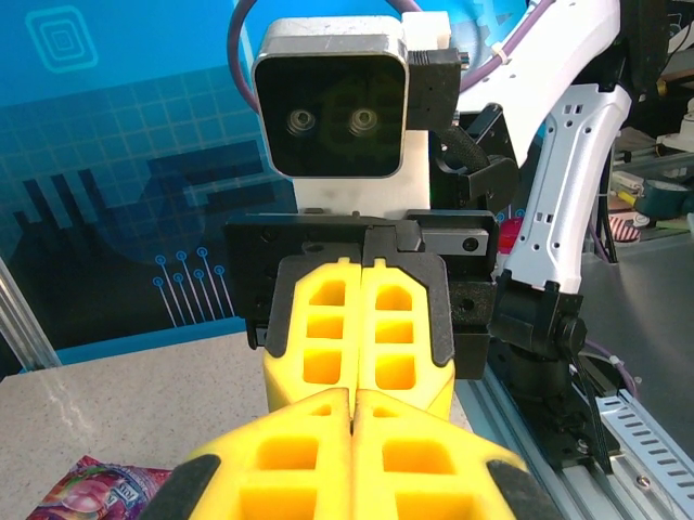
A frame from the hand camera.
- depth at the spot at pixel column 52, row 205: 668 mm
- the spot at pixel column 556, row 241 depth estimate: 393 mm
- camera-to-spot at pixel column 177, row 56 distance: 595 mm
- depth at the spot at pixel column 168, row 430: 532 mm
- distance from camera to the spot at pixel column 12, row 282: 705 mm
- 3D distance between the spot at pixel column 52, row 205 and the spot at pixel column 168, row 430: 413 mm
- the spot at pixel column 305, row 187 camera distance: 163 mm
